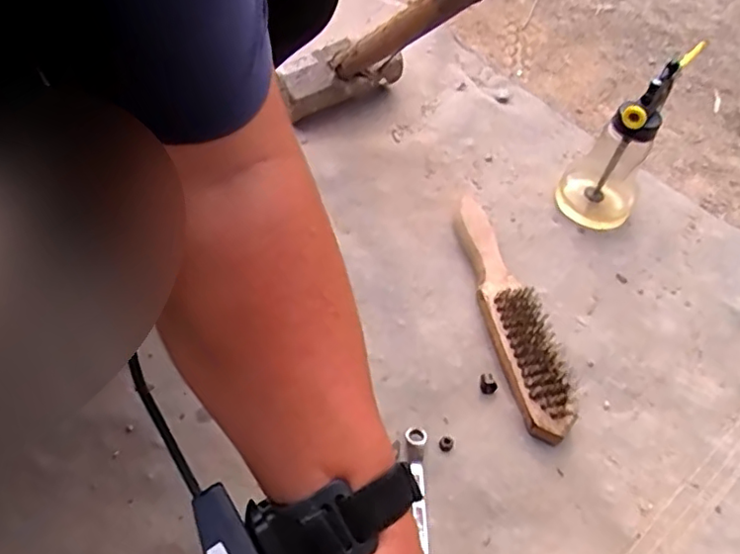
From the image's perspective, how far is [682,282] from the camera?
0.596 m

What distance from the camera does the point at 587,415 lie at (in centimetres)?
51.4

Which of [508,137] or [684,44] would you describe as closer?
[508,137]

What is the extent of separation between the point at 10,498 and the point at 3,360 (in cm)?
11.0

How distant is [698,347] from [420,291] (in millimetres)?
255

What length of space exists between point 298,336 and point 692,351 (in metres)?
0.430

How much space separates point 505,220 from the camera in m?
0.645

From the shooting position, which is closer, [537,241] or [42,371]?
[42,371]

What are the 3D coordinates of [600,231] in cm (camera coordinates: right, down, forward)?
(23.5, -4.6, 62.8)

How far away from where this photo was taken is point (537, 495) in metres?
0.474

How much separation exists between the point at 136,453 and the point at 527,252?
1.309ft

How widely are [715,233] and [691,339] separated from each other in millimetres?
138

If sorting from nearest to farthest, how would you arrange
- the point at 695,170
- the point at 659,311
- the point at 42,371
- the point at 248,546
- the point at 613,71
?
the point at 248,546, the point at 42,371, the point at 659,311, the point at 695,170, the point at 613,71

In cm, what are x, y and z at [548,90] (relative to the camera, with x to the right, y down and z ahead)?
(22.6, -23.6, 78.0)

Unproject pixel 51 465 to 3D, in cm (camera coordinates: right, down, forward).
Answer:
(-24.0, 14.2, 46.4)

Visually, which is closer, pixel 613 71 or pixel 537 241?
pixel 537 241

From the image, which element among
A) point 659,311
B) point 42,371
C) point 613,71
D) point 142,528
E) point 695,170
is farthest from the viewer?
point 613,71

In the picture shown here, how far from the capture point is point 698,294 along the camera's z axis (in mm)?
587

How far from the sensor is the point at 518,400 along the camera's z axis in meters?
0.502

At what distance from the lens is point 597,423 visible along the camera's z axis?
1.671ft

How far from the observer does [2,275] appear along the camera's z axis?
510 millimetres

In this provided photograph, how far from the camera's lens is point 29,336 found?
503 millimetres

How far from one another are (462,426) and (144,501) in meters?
0.250
